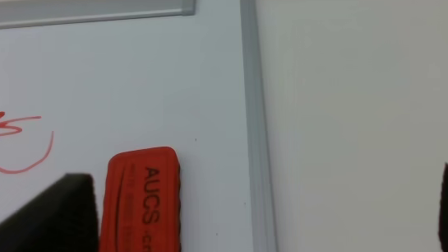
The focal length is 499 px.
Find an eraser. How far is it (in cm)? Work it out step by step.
Pixel: (143, 205)
Edge pixels: (104, 204), (180, 204)
Size in pixels = 180 - 104 = 76 px
True size ≈ 5.8 cm
Distance = focal length · true size / size in pixels = 499 · 5.8 / 76 = 38.1 cm
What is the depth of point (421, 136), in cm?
43.9
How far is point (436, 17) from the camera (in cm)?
54.1
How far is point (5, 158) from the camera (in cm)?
44.6
